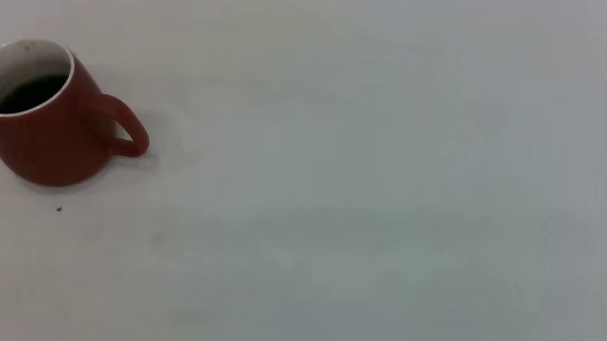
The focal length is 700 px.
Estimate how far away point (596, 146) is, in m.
0.60
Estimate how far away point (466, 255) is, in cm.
54.7
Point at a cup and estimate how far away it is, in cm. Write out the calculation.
Pixel: (46, 142)
Endpoints: (74, 54), (74, 184)
Apparent span = 184 - 54 = 130 px
True span: about 10.6 cm
Depth = focal length * true span / apparent span = 700 * 10.6 / 130 = 57.1 cm
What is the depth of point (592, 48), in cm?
65.9
